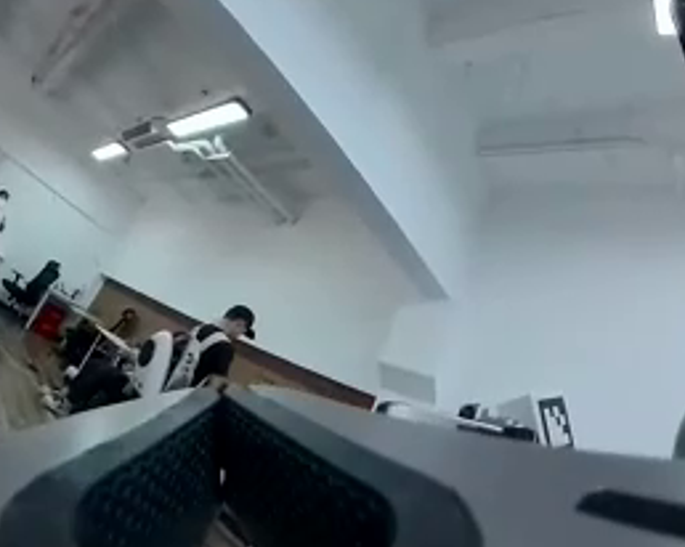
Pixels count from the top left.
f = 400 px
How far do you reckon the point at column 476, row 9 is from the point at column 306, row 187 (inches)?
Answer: Approximately 102.6 inches.
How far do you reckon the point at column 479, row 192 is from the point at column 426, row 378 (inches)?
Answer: Approximately 53.2 inches.
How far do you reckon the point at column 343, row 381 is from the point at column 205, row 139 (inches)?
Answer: Approximately 96.4 inches.
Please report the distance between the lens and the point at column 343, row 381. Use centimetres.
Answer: I'd estimate 334.7 centimetres.
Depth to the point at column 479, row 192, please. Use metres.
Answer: Looks like 3.001 metres.
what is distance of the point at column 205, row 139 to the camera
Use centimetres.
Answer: 345.1 centimetres from the camera.
